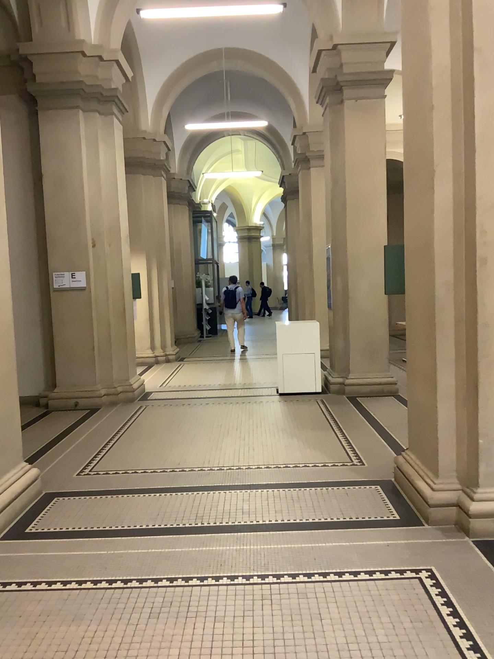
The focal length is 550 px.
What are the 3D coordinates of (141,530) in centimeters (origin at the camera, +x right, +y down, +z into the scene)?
(-66, 132, 347)

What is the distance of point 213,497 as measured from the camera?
3988mm

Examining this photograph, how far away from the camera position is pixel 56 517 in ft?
12.1

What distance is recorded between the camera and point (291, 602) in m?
2.62

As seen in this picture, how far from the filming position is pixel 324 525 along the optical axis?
11.3 ft

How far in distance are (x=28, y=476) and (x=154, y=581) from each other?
166 centimetres

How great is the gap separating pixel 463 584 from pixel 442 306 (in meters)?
1.58

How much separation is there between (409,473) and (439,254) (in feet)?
5.00

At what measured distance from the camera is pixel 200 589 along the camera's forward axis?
2758mm

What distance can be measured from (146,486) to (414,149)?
10.2 ft

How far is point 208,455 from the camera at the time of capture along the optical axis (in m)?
4.91

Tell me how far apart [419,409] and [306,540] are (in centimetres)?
124

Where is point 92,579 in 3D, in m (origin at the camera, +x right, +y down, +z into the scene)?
(-0.81, 1.36, 2.90)

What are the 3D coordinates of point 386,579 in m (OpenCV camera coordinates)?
(0.71, 1.30, 2.78)

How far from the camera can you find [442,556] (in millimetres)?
3004

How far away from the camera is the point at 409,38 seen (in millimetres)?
3471

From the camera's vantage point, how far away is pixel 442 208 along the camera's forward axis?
3.38 meters
